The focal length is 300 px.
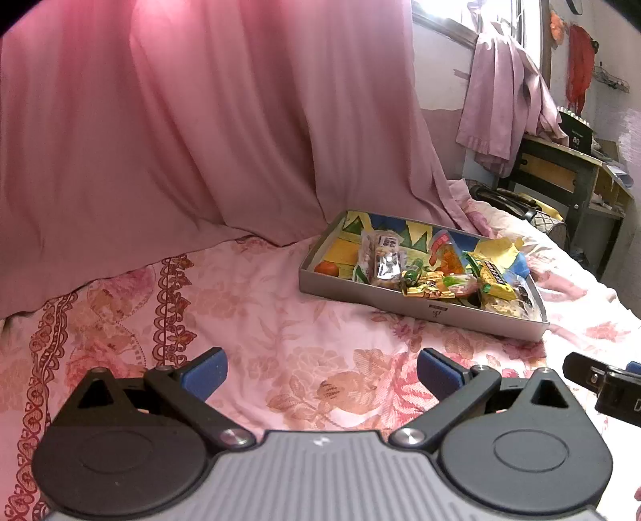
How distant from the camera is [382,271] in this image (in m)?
0.387

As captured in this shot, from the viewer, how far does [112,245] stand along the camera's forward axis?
38.8cm

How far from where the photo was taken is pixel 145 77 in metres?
0.326

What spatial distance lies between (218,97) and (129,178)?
211 millimetres

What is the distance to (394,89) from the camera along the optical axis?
0.511 meters

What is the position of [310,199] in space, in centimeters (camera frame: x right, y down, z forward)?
(-2.6, -16.6, 61.6)

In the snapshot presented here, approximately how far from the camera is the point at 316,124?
0.509m

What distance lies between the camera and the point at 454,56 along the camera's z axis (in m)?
0.614

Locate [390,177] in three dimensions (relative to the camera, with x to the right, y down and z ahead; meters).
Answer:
(0.152, -0.228, 0.636)

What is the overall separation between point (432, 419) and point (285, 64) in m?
0.580

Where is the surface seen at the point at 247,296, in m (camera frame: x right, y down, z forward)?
(-0.095, 0.024, 0.365)

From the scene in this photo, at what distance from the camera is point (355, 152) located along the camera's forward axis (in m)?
0.606

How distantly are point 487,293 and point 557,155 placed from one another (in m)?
0.715

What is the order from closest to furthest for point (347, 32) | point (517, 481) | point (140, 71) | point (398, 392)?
1. point (517, 481)
2. point (398, 392)
3. point (140, 71)
4. point (347, 32)

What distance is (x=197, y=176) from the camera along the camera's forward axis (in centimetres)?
47.4

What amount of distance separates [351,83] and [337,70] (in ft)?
0.153

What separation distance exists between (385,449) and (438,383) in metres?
0.067

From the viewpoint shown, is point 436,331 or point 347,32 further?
point 347,32

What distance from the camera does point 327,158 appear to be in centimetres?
57.0

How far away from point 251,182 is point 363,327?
0.348 metres

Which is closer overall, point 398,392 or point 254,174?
point 398,392

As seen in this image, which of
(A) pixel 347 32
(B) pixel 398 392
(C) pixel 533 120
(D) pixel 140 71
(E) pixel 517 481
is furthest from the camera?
(C) pixel 533 120
